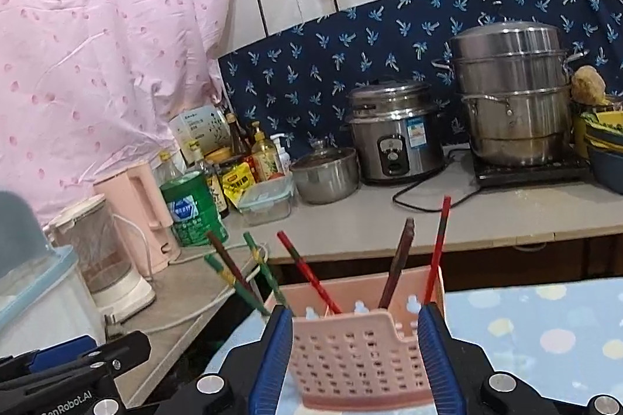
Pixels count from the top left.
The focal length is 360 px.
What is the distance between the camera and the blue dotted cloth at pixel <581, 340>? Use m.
0.378 meters
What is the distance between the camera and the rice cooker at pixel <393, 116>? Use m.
0.869 meters
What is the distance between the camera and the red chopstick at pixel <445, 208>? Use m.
0.358 meters
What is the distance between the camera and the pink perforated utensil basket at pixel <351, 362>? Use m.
0.356 meters
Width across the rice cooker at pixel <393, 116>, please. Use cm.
22.7 centimeters
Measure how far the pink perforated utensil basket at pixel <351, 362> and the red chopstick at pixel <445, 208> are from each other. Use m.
0.184 meters
